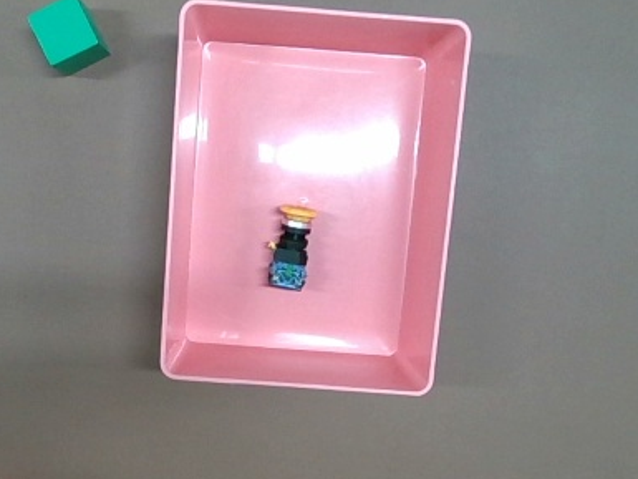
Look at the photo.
| the button seen at (x=295, y=246) depth (from camera) | 62 cm |
| more remote of the spot at pixel (x=368, y=333) and the bin seen at (x=174, y=209) | the spot at pixel (x=368, y=333) |
| the spot at pixel (x=244, y=285) camera distance | 65 cm |
| the spot at pixel (x=130, y=58) z distance from camera | 62 cm |
| the spot at pixel (x=536, y=133) depth value | 67 cm |
